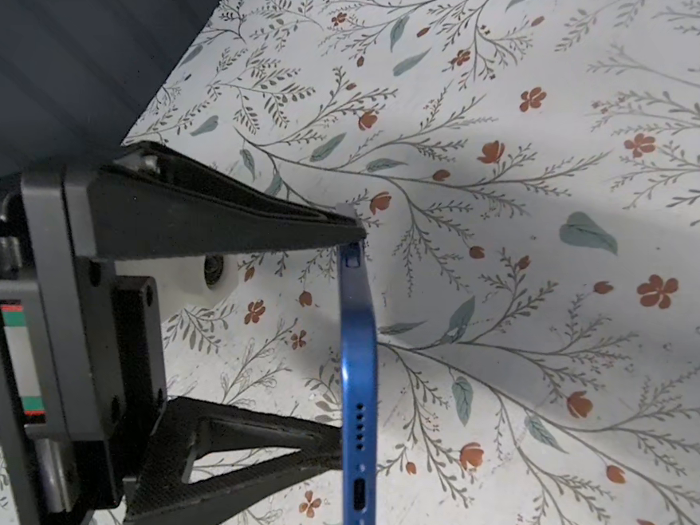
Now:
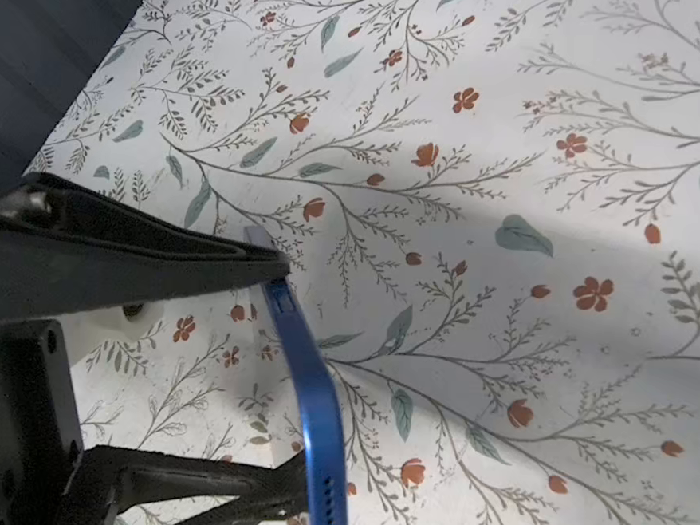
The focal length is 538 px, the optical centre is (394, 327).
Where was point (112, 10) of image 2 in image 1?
[190, 11]
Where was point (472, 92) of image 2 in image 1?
[539, 92]
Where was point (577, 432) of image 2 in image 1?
[637, 425]
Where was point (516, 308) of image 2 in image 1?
[578, 303]
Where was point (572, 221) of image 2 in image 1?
[638, 219]
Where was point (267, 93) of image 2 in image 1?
[337, 91]
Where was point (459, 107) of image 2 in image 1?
[526, 106]
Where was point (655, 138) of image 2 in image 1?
out of view
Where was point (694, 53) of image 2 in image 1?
out of view
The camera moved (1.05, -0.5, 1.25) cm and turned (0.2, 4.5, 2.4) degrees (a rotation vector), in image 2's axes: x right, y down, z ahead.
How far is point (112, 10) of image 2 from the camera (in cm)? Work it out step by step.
Same point in image 1: (190, 11)
Lens distortion: small, but non-square pixels can throw off triangulation
Estimated depth ≈ 56.7 cm
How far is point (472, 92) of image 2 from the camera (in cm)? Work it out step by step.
Same point in image 1: (539, 92)
Lens distortion: small, but non-square pixels can throw off triangulation
Estimated depth ≈ 31.4 cm
